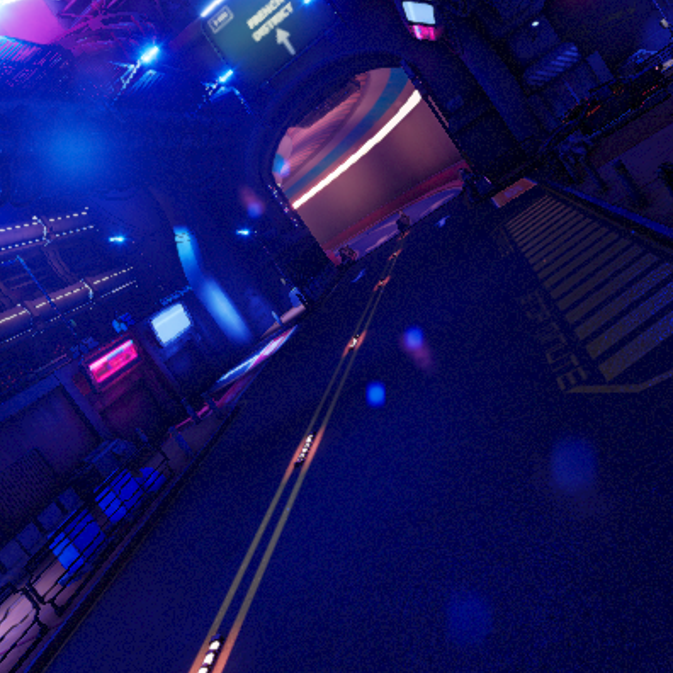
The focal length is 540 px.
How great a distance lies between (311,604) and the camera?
6967 mm

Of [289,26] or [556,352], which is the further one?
[289,26]

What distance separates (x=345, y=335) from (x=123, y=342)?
11.5m

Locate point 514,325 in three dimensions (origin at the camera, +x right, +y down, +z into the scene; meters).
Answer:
(3.37, -0.27, 10.49)

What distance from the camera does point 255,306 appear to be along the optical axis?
34418mm

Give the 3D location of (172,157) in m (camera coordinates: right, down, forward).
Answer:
(-8.69, -9.54, 27.51)

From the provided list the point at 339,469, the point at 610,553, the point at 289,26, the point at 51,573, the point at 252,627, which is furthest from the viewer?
the point at 289,26

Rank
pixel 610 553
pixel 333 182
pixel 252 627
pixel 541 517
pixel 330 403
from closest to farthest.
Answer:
pixel 610 553 < pixel 541 517 < pixel 252 627 < pixel 330 403 < pixel 333 182

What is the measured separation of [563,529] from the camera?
5.46m

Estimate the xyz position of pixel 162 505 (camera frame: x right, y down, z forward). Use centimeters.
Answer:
(-444, 418, 1439)

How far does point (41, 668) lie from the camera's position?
10372 millimetres

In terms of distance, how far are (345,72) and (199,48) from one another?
31.4 feet

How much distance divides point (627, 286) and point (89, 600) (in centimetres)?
1180

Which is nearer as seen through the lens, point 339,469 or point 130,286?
point 339,469

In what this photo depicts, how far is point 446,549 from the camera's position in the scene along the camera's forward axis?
627 centimetres

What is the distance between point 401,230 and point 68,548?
3053 cm

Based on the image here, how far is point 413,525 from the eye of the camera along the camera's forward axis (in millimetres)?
7017

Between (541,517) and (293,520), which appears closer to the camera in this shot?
(541,517)

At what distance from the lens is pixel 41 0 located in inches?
1332

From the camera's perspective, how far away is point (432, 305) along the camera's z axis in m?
15.5

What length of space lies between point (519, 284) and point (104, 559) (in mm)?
11235

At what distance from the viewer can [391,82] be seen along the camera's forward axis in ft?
143

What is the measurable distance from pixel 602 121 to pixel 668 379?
19.3m
